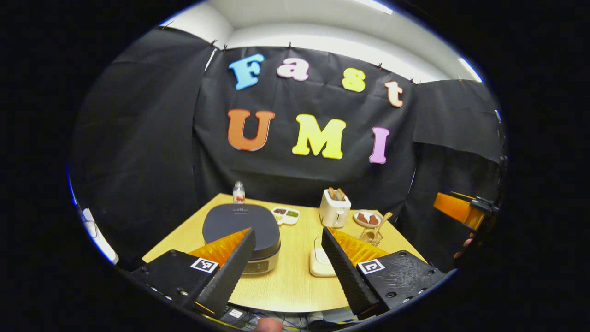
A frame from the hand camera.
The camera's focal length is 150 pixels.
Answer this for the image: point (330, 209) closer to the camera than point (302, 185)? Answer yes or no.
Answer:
yes
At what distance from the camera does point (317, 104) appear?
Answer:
around 0.876 m
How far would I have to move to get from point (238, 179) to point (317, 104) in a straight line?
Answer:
around 0.761 m
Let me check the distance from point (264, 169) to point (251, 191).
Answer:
around 0.191 m
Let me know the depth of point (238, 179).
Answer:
around 0.920 m
